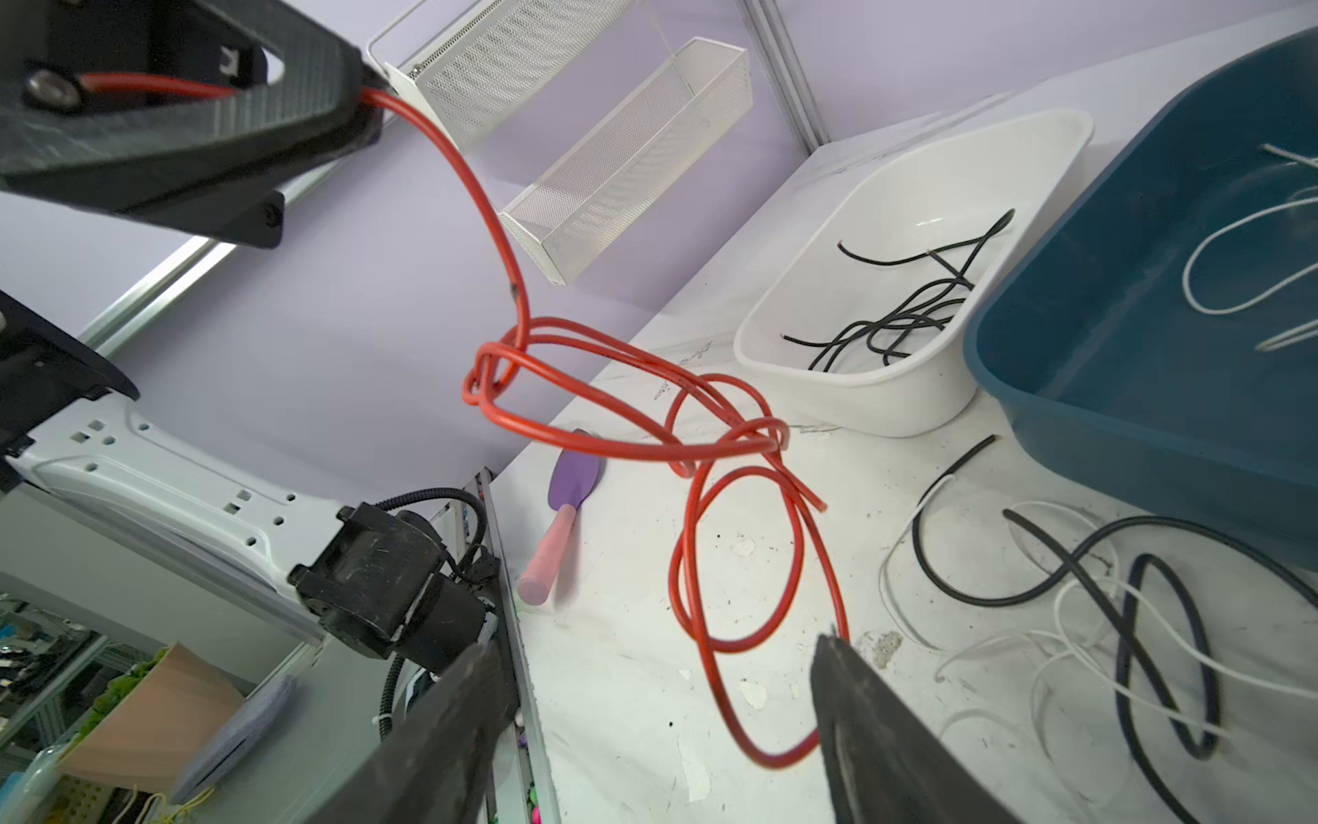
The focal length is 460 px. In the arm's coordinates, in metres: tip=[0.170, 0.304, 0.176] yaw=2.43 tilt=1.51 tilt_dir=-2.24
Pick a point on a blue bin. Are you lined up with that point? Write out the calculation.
Blue bin: at (1141, 396)
Where the gripper would land if it went straight down: below the image
Gap right in the image ≈ 0.181 m
Gap up in the image ≈ 0.130 m
Image right, in the arm's axes = (cos(yaw), sin(yaw)) = (cos(2.43), sin(2.43)) = (-0.757, 0.653)
Image up, in the arm's axes = (-sin(yaw), cos(yaw)) = (-0.653, -0.757)
Move = gap right × image right + gap up × image up = 0.181 × (-0.757, 0.653) + 0.130 × (-0.653, -0.757) = (-0.222, 0.020) m
New position = tip + move = (0.170, 0.304) + (-0.222, 0.020) = (-0.052, 0.324) m
Length of the move = √((-0.222)² + 0.020²) = 0.223 m
Lined up (within 0.02 m)? 0.223 ≥ 0.02, so no
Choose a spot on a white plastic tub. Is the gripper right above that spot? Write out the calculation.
White plastic tub: at (935, 198)
Where the gripper would land if it went straight down: below the image
Gap right in the image ≈ 0.218 m
Gap up in the image ≈ 0.362 m
Image right, in the arm's axes = (cos(yaw), sin(yaw)) = (cos(2.43), sin(2.43)) = (-0.757, 0.653)
Image up, in the arm's axes = (-sin(yaw), cos(yaw)) = (-0.653, -0.757)
Move = gap right × image right + gap up × image up = 0.218 × (-0.757, 0.653) + 0.362 × (-0.653, -0.757) = (-0.401, -0.132) m
New position = tip + move = (0.170, 0.304) + (-0.401, -0.132) = (-0.231, 0.172) m
Length of the move = √((-0.401)² + (-0.132)²) = 0.422 m
Lined up (within 0.02 m)? 0.422 ≥ 0.02, so no
